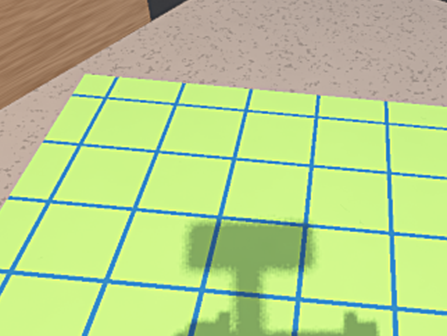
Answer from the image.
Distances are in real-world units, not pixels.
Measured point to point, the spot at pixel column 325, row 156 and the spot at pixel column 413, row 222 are 8 centimeters apart.
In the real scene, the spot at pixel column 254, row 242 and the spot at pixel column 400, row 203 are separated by 10 centimeters, point to point.
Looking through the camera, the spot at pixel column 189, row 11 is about 50 centimeters away.
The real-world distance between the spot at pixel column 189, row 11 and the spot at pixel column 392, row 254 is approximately 31 centimeters.
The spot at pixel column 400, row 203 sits 32 centimeters from the camera.
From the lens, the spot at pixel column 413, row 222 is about 30 centimeters away.
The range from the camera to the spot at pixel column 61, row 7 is 70 centimeters.
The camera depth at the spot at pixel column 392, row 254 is 29 centimeters.
